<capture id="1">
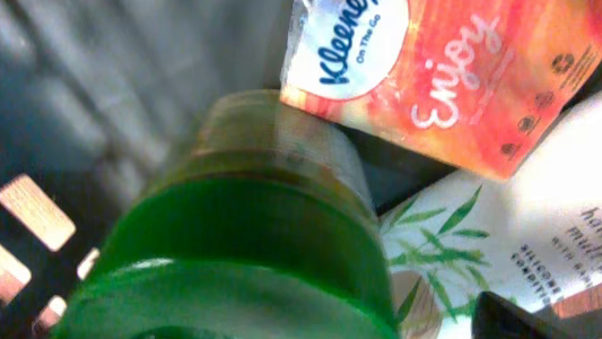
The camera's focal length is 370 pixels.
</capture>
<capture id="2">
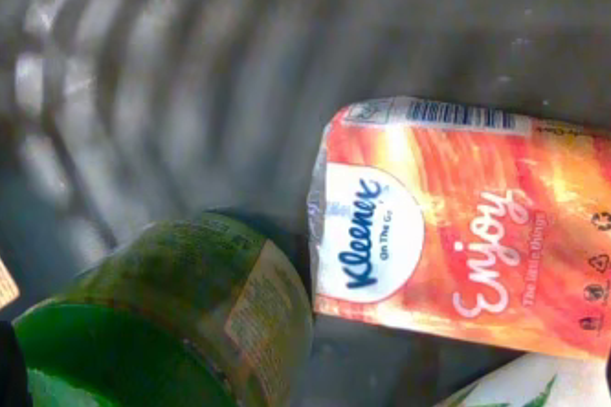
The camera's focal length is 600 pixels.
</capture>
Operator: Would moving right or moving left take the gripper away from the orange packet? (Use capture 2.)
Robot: left
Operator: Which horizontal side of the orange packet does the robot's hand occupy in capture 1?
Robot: left
